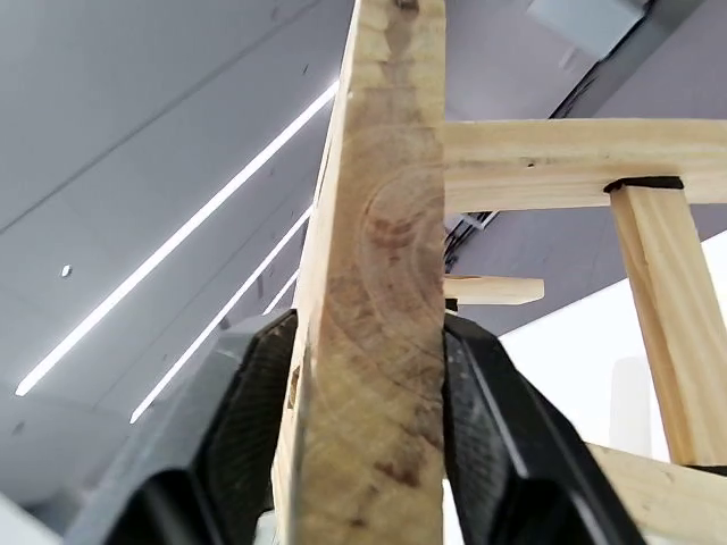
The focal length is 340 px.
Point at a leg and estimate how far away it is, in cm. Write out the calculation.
Position in the image: (670, 329)
Edges: (645, 178), (715, 463)
Span in pixels = √((715 − 645)² + (463 − 178)²) = 293 px
Physical span ≈ 11.2 cm
Distance = focal length × physical span ÷ span in pixels = 340 × 11.2 ÷ 293 = 13.0 cm
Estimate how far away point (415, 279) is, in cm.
8.7
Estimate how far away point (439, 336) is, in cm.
8.2
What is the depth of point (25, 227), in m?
1.656
